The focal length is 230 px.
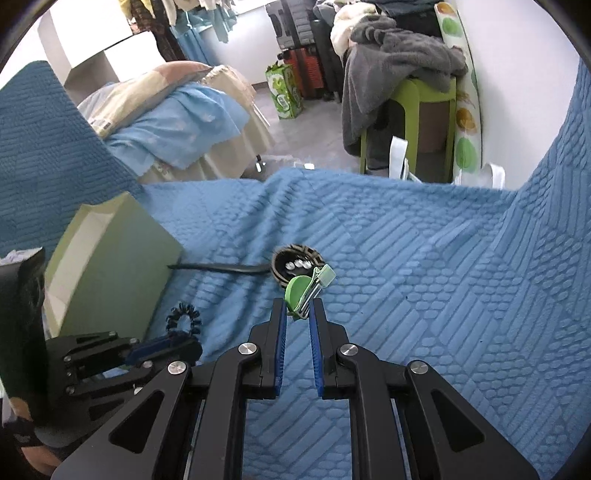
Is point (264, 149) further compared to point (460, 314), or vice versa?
point (264, 149)

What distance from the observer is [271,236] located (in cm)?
25.2

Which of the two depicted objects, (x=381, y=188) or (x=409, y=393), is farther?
(x=381, y=188)

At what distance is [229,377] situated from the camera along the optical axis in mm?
61

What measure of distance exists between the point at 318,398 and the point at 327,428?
29 mm

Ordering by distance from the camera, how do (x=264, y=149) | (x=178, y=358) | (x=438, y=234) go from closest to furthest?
(x=178, y=358), (x=438, y=234), (x=264, y=149)

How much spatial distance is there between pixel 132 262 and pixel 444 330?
31.6 cm

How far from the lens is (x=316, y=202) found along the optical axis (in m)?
0.268

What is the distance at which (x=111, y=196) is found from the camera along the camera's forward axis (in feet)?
1.246

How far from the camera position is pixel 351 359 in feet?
0.233

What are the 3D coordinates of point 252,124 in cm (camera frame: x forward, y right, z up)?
(80.9, -16.7, 45.4)

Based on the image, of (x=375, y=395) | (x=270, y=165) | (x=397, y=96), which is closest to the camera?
(x=375, y=395)

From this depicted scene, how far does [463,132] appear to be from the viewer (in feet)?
1.584

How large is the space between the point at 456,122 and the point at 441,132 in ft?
0.826

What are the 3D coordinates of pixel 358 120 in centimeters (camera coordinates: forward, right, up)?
(64.9, 20.5, 39.0)

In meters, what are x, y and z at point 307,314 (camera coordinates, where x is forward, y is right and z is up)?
(0.128, 0.007, -0.043)

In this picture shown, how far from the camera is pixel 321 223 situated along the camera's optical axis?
25.0 centimetres

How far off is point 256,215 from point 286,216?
38 millimetres

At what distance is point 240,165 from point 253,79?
5.796 ft

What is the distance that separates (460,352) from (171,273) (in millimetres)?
327

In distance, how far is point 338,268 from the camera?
8.50 inches

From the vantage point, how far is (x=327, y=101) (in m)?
1.402
